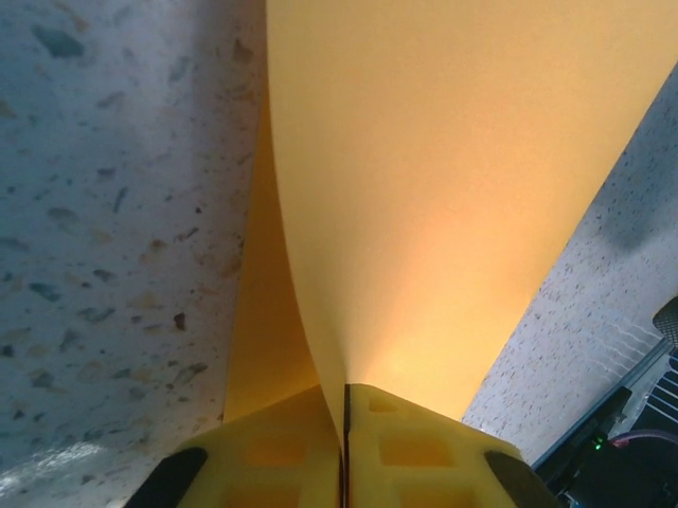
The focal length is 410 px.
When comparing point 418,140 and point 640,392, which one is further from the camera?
point 640,392

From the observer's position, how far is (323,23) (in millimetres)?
61

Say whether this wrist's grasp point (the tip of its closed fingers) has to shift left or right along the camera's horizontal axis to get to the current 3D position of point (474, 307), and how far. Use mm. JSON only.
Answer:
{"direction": "right", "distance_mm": 42}

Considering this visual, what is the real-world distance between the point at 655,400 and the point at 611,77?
0.680 meters

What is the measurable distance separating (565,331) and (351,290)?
0.170 meters

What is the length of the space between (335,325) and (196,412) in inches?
1.30

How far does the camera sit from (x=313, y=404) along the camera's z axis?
0.256 feet

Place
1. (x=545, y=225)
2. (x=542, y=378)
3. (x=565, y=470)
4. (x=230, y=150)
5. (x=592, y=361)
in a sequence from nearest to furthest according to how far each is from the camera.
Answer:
1. (x=230, y=150)
2. (x=545, y=225)
3. (x=542, y=378)
4. (x=592, y=361)
5. (x=565, y=470)

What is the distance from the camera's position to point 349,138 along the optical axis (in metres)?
0.073

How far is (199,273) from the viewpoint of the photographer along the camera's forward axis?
0.067m

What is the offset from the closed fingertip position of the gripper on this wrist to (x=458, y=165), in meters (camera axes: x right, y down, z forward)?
(0.026, -0.054, 0.002)

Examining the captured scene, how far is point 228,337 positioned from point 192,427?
21mm

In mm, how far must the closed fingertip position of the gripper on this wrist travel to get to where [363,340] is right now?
16

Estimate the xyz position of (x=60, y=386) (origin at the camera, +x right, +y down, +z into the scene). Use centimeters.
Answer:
(-4.2, 2.0, 6.1)

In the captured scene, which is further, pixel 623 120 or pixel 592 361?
pixel 592 361

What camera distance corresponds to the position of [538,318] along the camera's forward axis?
0.584 feet

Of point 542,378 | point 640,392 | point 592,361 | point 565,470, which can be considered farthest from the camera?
point 640,392

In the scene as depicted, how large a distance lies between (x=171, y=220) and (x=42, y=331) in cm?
2.3

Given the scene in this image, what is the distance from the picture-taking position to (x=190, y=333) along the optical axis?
0.071 meters

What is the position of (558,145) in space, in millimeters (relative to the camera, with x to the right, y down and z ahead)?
(64, -32, 120)

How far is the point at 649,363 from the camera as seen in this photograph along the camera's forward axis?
0.487m

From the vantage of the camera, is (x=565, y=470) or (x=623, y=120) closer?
(x=623, y=120)

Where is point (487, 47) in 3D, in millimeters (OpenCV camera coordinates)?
(31, -42, 84)

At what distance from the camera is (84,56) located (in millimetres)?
46

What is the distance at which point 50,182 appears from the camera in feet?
0.162

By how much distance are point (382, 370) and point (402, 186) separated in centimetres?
5.4

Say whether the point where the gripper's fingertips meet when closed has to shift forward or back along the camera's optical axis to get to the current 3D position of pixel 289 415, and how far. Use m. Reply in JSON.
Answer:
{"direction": "back", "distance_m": 0.019}
